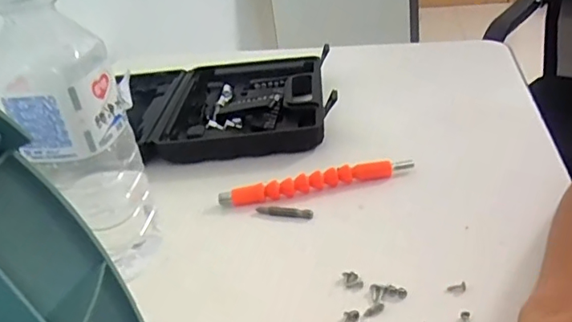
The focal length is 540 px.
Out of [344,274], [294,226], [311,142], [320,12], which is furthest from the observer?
[320,12]

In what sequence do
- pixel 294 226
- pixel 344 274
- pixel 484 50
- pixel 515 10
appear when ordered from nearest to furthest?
pixel 344 274 → pixel 294 226 → pixel 484 50 → pixel 515 10

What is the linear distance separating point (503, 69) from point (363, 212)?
36.2 cm

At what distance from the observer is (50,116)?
32.8cm

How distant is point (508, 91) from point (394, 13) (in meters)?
0.94

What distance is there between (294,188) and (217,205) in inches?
2.61

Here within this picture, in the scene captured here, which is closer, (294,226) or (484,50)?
(294,226)

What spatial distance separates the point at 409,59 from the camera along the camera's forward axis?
2.392 ft

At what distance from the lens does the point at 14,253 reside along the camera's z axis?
178mm

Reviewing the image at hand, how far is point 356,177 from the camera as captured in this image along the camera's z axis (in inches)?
18.17

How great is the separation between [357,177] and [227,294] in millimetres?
155

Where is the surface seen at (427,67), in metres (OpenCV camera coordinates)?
(0.192, -0.127, 0.713)

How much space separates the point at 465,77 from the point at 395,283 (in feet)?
1.40

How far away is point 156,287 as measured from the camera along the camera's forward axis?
384 mm

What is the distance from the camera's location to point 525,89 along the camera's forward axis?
0.58 m

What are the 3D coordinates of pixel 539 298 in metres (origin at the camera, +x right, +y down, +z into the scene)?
(0.120, 0.065, 0.249)

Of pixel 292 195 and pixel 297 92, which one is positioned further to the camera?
pixel 297 92

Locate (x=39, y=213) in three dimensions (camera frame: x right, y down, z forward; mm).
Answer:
(-80, 17, 183)

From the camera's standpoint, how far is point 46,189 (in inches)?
7.20

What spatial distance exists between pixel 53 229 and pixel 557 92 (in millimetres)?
1215

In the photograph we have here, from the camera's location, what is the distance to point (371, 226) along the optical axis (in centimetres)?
40.9

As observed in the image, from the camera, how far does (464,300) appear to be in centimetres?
33.3

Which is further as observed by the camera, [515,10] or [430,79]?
[515,10]
